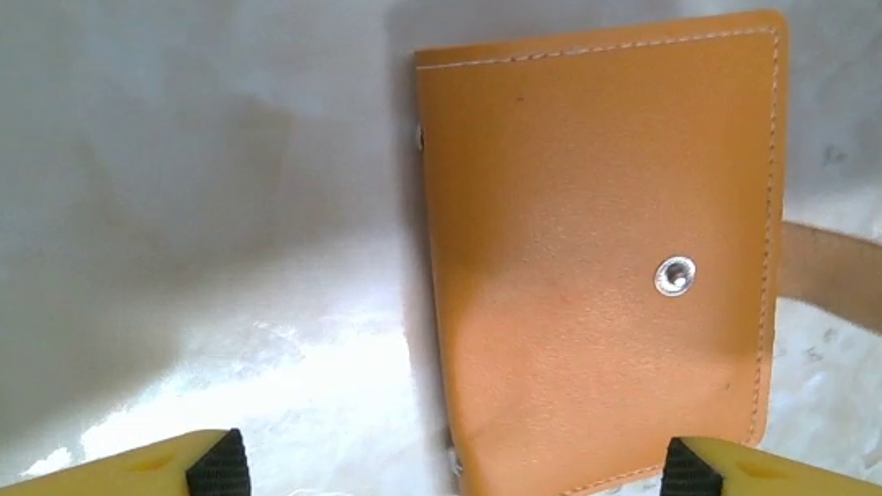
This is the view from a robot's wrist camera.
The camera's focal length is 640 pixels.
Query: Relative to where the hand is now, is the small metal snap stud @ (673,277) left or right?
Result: right
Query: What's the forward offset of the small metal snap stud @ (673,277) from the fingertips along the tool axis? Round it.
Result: ~2 inches
